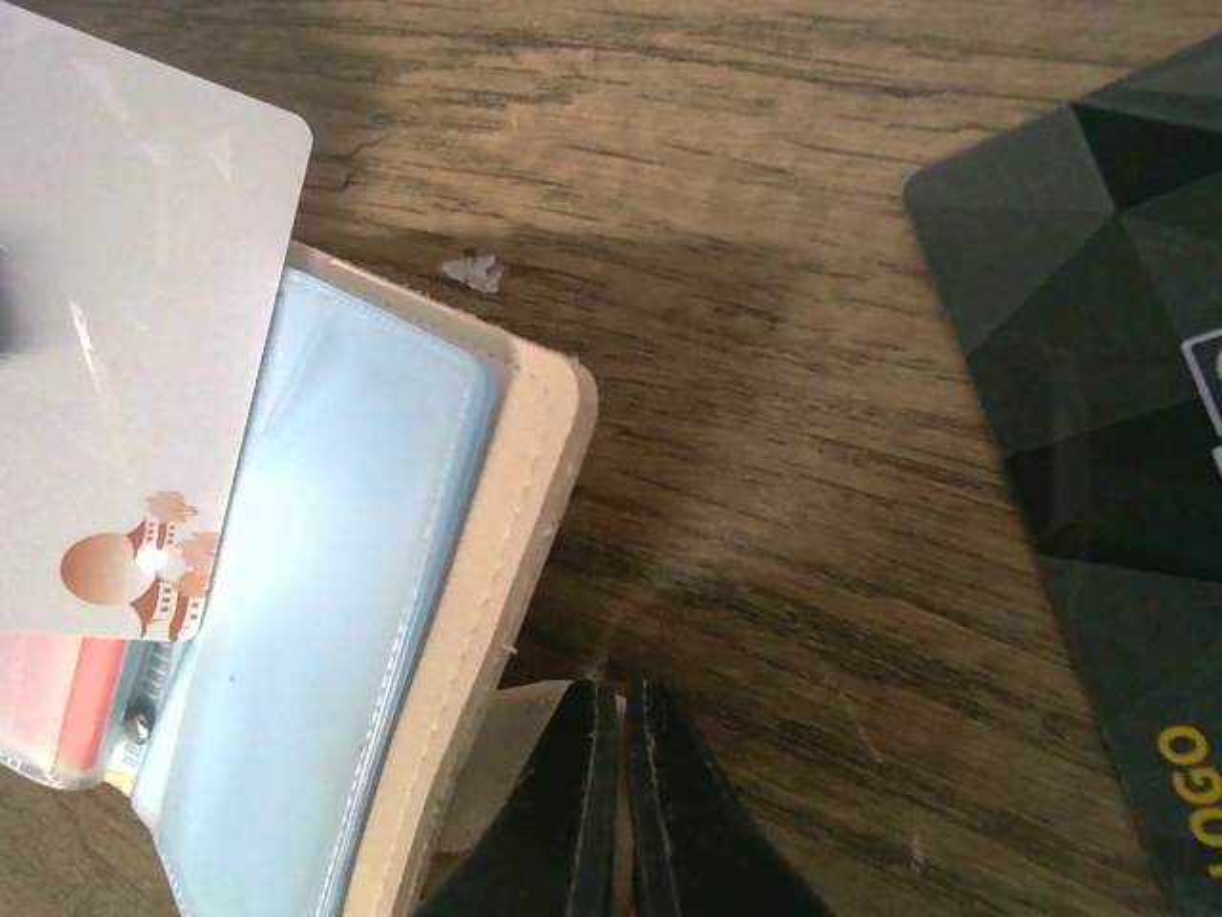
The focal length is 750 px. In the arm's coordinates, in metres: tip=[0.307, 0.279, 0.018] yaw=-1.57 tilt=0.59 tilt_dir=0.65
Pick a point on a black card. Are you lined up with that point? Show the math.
Black card: pixel (1072, 234)
Spot straight below the gripper: (625, 722)
Offset right in the picture ≈ 0.051 m
Offset up in the picture ≈ 0.058 m
Picture right, in the arm's axes = (cos(yaw), sin(yaw)) = (cos(-1.57), sin(-1.57)) = (0.001, -1.000)
Picture up, in the arm's axes = (-sin(yaw), cos(yaw)) = (1.000, 0.001)
Move = offset right × picture right + offset up × picture up = 0.051 × (0.001, -1.000) + 0.058 × (1.000, 0.001) = (0.058, -0.051) m
Target = tip + move = (0.307, 0.279) + (0.058, -0.051) = (0.365, 0.228) m
Length of the move = √(0.058² + (-0.051)²) = 0.077 m
Lined up (within 0.02 m)? 0.077 ≥ 0.02, so no
